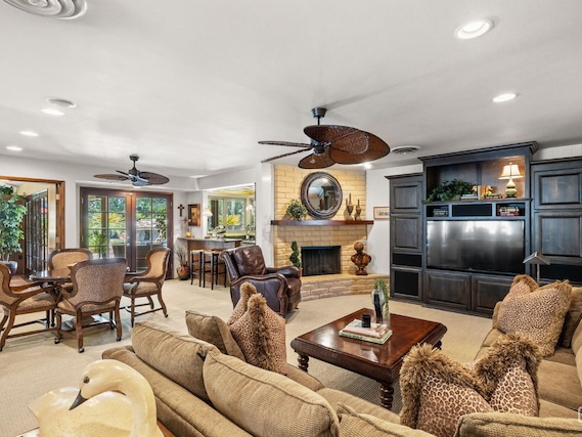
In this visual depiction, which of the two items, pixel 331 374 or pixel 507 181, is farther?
pixel 507 181

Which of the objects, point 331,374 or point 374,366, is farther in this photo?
point 331,374

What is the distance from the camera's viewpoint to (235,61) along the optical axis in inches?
83.0

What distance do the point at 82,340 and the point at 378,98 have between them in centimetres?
367

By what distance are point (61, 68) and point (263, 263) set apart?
11.4ft

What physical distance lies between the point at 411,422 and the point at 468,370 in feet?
0.73

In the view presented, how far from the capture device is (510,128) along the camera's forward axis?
143 inches

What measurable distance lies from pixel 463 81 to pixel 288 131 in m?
1.87

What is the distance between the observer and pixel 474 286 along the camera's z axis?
15.2 ft

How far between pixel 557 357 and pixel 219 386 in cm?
223

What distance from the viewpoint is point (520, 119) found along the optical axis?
3.32 meters

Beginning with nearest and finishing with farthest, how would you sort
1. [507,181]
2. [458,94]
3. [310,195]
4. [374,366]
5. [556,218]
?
1. [374,366]
2. [458,94]
3. [556,218]
4. [507,181]
5. [310,195]

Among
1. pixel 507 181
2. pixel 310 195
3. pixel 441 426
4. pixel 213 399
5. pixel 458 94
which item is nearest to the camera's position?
pixel 441 426

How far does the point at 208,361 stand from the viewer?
3.97ft

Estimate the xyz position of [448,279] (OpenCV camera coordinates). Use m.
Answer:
(2.38, 0.93, 4.86)

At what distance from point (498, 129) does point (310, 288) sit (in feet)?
11.6

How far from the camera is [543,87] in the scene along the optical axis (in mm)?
2543

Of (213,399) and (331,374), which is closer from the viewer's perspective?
(213,399)

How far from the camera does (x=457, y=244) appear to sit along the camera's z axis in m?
4.83

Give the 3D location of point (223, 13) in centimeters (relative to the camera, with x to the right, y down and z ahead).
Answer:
(-34, -103, 162)

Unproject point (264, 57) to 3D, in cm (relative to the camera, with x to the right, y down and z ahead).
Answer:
(-17, -102, 205)

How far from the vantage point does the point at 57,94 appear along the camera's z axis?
262cm

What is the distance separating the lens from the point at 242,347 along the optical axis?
158 cm
